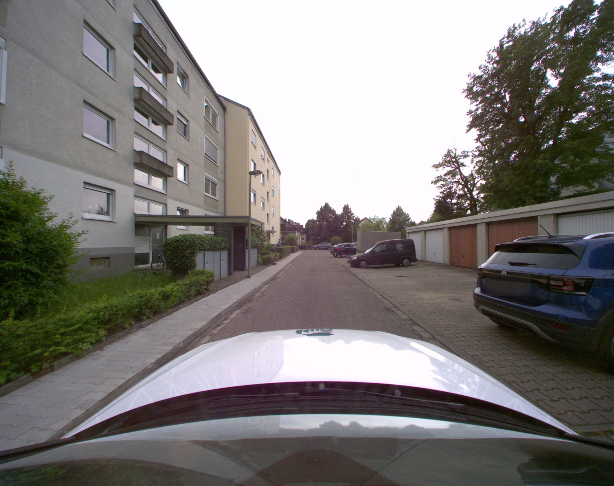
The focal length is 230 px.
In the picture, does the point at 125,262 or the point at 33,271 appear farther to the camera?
the point at 125,262

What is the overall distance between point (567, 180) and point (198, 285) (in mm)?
24675

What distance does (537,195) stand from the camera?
1736cm

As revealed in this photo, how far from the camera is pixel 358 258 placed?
1442cm

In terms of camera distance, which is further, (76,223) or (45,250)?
(76,223)

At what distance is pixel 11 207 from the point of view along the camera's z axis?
118 inches

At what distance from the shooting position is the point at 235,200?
19991 millimetres

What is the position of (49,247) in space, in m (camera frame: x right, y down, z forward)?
(-3.99, 0.09, 3.50)

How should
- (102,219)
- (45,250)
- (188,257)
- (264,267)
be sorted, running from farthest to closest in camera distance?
(264,267) > (102,219) > (188,257) > (45,250)

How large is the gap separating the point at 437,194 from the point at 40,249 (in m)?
27.6

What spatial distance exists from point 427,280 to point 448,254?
6.19m

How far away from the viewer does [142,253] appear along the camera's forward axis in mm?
10691

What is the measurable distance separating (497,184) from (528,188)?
7.03ft

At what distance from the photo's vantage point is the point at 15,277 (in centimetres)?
324

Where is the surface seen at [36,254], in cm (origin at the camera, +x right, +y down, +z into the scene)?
(-404, 19, 338)

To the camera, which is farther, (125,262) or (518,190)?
(518,190)

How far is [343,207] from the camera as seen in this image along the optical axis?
57.0 metres

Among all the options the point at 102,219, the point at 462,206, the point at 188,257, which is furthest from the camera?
the point at 462,206

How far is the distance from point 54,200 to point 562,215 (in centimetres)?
1288

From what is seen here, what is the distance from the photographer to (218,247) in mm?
8736

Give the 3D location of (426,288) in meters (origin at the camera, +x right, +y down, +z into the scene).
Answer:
(3.71, 1.48, 7.39)

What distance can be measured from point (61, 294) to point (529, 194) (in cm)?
2597

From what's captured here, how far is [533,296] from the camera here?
2.90 metres
